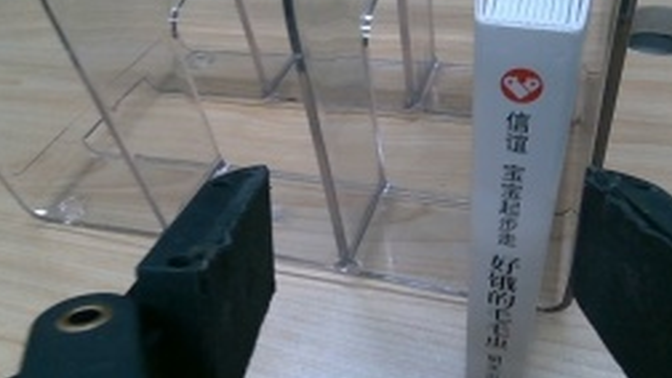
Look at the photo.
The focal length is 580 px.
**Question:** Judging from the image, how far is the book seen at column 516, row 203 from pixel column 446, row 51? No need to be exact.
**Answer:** 232mm

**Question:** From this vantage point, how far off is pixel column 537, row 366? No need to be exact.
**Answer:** 183mm

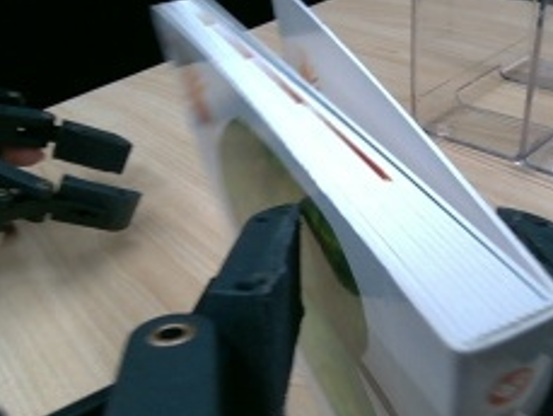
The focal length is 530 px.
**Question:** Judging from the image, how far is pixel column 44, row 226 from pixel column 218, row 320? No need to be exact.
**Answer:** 289mm

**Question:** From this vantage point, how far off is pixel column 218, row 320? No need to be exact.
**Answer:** 75mm

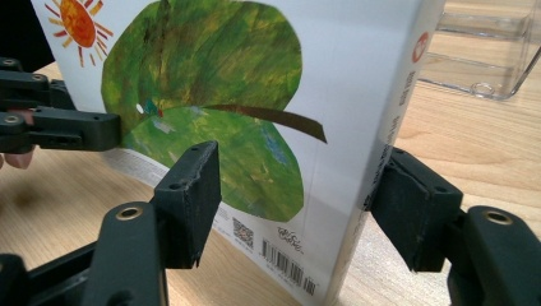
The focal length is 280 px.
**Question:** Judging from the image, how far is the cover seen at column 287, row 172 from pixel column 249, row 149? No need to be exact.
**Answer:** 16mm

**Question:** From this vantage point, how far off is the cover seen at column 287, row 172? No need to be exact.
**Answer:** 84mm

